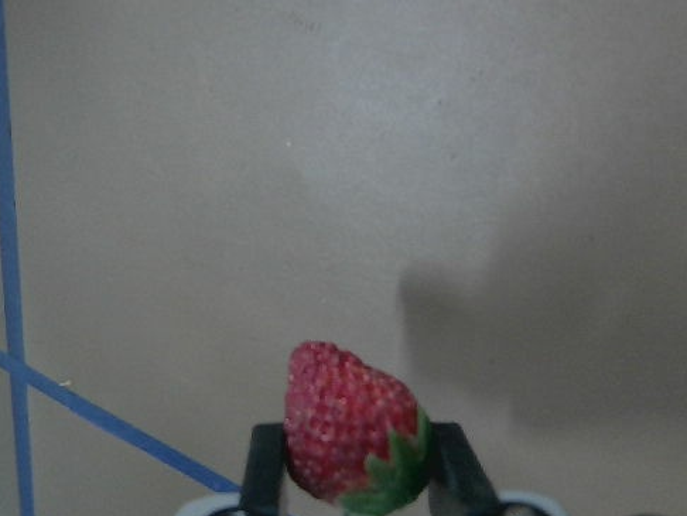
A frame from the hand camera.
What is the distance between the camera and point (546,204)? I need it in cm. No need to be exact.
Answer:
approximately 15 centimeters
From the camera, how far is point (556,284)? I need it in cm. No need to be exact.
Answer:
approximately 15 centimeters
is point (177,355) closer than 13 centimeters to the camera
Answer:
no
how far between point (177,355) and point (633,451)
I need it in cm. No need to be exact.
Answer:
approximately 14 centimeters
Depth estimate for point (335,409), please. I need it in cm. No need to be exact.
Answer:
approximately 14 centimeters
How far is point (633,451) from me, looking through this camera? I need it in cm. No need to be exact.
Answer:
approximately 16 centimeters
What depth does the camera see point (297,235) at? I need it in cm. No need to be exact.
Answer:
approximately 18 centimeters
